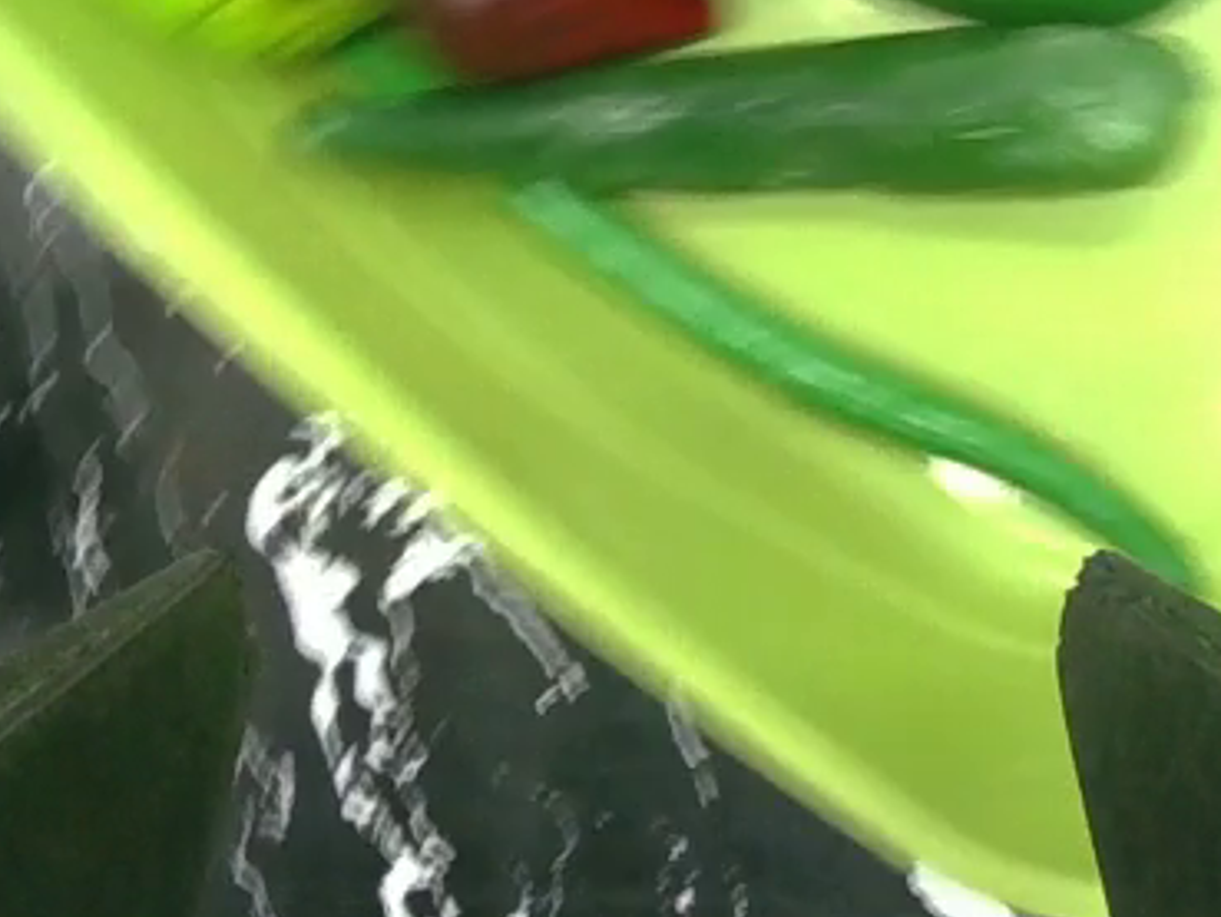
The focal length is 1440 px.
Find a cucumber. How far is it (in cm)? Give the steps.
Location: (974, 110)
Edge pixels: (309, 110), (1186, 110)
Span in the image = 1186 - 309 = 877 px
True span: about 15.8 cm
Depth = focal length * true span / span in the image = 1440 * 15.8 / 877 = 25.9 cm
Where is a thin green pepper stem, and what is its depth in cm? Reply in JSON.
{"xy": [848, 385], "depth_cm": 28.3}
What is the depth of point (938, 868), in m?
0.231
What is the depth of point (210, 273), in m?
0.243
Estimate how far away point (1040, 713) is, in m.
0.264
